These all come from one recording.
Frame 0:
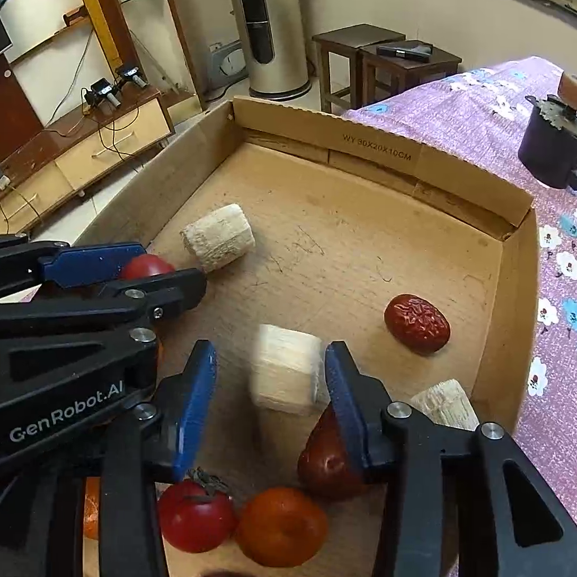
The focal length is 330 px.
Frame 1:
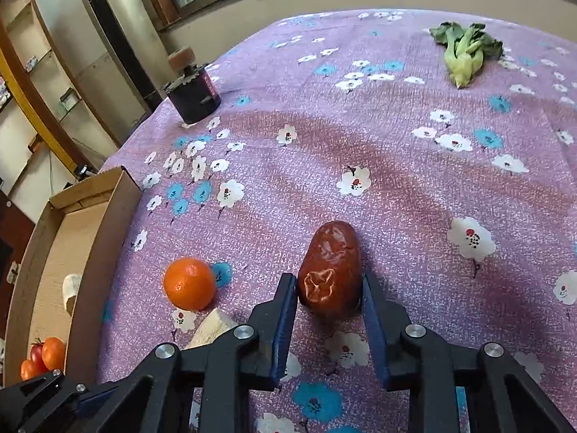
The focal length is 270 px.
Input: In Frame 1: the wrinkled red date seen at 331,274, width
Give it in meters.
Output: 0.028
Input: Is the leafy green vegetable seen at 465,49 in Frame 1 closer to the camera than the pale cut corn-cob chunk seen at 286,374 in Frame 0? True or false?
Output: False.
